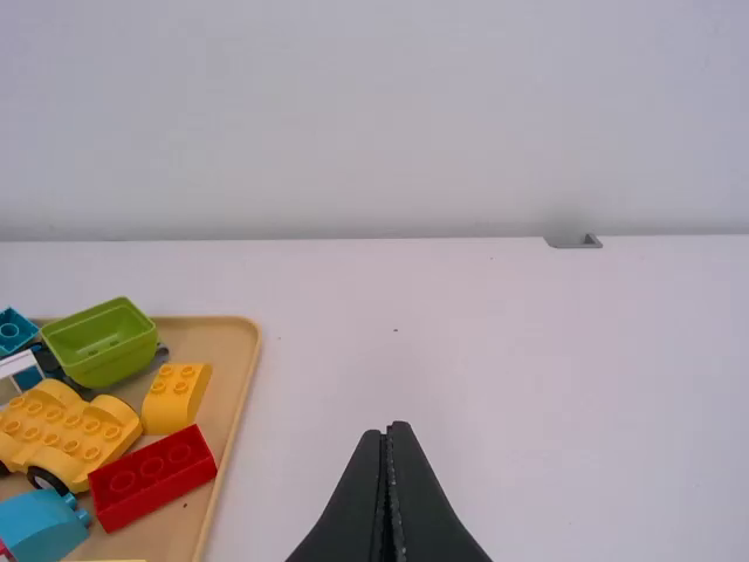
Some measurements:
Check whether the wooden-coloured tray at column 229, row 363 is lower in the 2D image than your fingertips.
No.

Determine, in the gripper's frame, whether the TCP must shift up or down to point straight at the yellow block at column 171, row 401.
Shift down.

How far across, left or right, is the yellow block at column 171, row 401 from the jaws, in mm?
About 150mm to the left.

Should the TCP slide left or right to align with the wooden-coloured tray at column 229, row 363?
Left, I think.

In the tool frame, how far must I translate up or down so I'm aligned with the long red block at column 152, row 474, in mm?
Move 145mm down.

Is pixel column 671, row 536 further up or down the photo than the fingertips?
In the photo, pixel column 671, row 536 appears further down.

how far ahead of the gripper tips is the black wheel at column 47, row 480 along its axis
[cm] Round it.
12cm in the pointing direction.

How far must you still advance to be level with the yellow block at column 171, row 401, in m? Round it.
About 0.18m, forward only.

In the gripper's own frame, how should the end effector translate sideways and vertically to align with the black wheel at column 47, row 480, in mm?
You'd move 196mm to the left and 145mm down.

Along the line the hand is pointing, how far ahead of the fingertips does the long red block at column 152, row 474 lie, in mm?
About 120mm along the axis.

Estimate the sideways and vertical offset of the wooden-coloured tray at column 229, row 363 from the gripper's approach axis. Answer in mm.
It's 129mm to the left and 152mm down.

